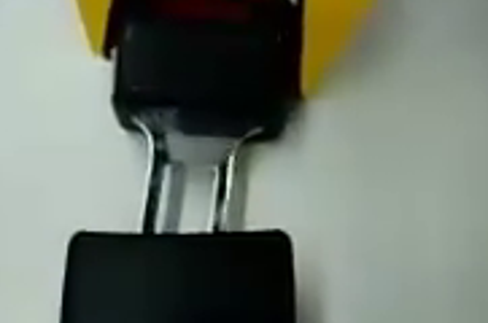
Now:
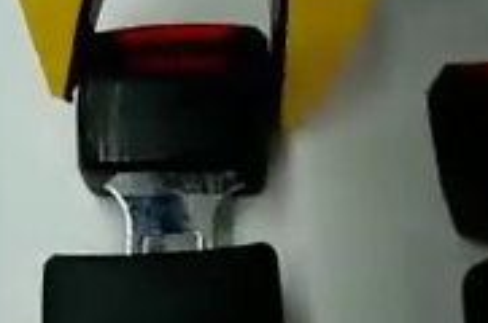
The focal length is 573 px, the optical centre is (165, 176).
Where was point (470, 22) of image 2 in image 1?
hidden
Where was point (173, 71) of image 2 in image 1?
moved
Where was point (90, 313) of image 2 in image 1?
moved
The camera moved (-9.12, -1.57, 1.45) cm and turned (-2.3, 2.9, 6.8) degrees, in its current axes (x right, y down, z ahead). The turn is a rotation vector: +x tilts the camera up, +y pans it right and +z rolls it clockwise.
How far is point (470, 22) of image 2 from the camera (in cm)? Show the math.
In image 1: hidden, so can't triangulate
Estimated depth ≈ 16.9 cm
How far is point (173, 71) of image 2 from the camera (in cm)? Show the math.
In image 1: it moved, so can't triangulate
Estimated depth ≈ 14.4 cm
